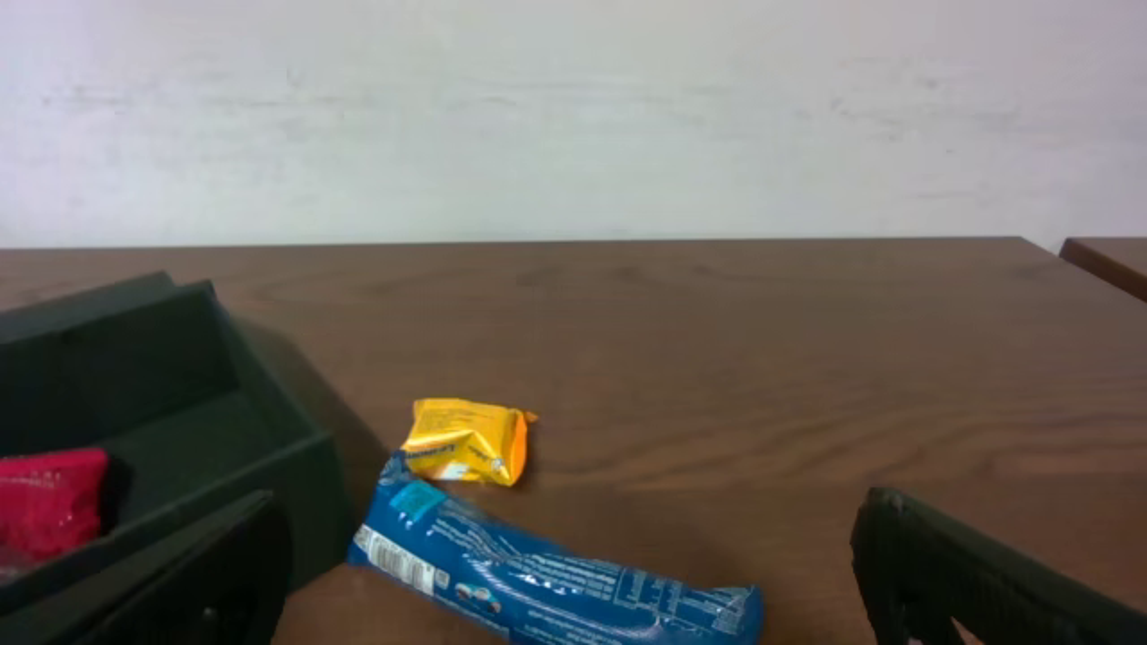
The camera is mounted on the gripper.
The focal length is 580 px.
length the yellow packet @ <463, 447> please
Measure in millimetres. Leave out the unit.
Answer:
62
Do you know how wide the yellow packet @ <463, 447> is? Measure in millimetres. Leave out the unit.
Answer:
41
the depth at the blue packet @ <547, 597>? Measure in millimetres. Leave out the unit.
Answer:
222
